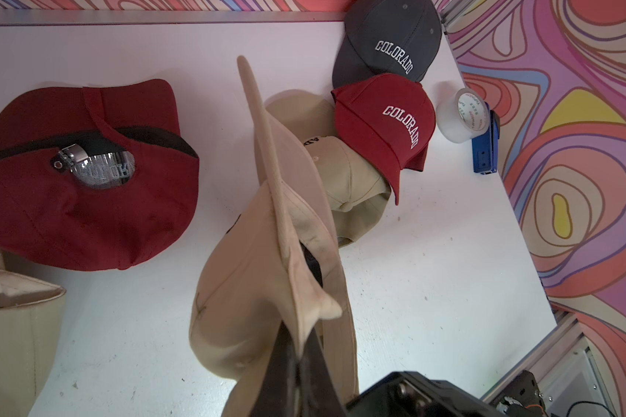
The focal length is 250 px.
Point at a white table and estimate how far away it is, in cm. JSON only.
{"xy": [436, 280], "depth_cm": 45.1}
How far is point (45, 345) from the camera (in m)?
0.223
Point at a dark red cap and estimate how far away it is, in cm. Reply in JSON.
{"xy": [68, 189], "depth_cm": 26.0}
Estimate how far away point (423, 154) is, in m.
0.465
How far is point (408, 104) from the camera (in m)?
0.378
